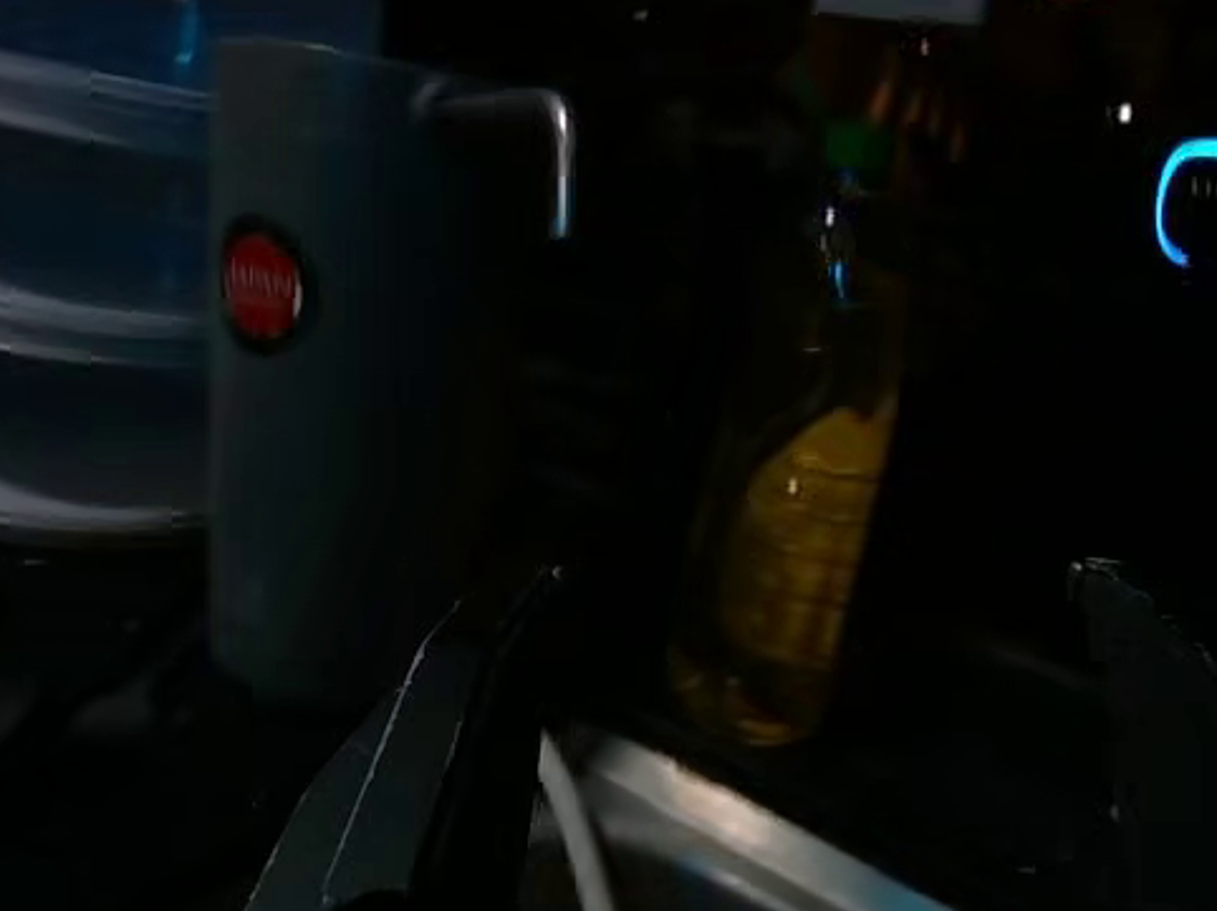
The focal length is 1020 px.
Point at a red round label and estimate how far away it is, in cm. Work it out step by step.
Position in the image: (263, 288)
Edges: (263, 235), (263, 341)
Apparent size = 341 - 235 = 106 px
Actual size ~ 3.7 cm
Distance = focal length * actual size / apparent size = 1020 * 3.7 / 106 = 35.6 cm
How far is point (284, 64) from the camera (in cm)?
33.9
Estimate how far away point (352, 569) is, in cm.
37.8
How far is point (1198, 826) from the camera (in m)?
0.081
